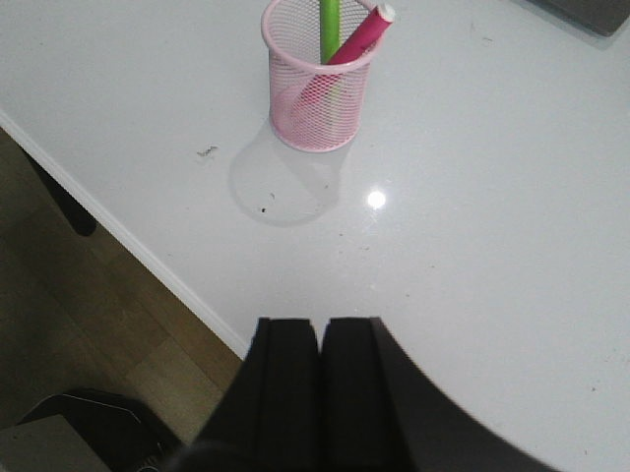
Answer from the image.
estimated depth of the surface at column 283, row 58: 33.5 cm
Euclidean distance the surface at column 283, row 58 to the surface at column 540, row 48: 30.9 cm
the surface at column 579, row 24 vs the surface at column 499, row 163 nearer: the surface at column 499, row 163
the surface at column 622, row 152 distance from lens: 44.0 cm
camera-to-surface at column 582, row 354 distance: 35.0 cm
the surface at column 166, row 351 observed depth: 113.2 cm
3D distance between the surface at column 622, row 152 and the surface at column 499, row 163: 11.7 cm
